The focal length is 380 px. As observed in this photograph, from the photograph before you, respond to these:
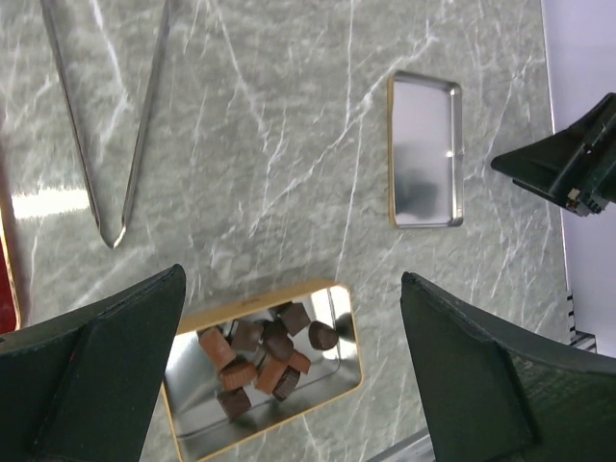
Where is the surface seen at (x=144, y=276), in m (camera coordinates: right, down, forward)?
(-0.148, 0.039, 0.342)

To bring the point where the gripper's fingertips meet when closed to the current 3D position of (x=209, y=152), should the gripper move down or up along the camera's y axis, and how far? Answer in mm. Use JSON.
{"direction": "up", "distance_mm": 96}

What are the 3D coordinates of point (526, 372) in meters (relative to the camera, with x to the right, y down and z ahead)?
(0.037, 0.024, 0.064)

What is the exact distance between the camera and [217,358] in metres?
0.352

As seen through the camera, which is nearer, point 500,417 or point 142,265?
point 500,417

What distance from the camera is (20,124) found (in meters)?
0.297

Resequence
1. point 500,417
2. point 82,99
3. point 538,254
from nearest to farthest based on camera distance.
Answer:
point 500,417
point 82,99
point 538,254

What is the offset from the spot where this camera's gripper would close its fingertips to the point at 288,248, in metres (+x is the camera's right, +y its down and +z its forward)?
(-0.014, -0.001, 0.257)

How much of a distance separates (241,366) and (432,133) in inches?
14.63

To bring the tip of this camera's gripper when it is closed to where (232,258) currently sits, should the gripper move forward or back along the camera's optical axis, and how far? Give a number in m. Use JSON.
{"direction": "forward", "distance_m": 0.229}

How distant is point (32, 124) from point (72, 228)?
0.088m

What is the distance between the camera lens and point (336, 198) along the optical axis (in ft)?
1.415

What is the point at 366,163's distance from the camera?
0.449 meters

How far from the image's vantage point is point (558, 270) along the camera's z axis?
63.7 centimetres

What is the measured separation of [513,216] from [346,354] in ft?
1.167

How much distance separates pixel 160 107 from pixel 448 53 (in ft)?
1.261

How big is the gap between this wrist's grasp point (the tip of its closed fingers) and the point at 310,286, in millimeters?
241

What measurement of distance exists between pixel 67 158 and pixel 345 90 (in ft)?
0.953

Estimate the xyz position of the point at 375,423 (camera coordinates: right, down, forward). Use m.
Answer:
(0.086, 0.236, 0.466)

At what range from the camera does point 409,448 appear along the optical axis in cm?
49.1

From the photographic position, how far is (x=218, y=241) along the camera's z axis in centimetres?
37.2

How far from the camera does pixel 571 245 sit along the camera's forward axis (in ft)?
2.233

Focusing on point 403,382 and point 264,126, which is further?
point 403,382

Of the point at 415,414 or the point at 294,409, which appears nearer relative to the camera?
the point at 294,409

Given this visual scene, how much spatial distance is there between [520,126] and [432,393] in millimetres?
593

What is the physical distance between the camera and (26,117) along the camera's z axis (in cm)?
29.9

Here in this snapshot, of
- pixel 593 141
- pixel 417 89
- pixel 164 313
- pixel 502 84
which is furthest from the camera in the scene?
pixel 502 84
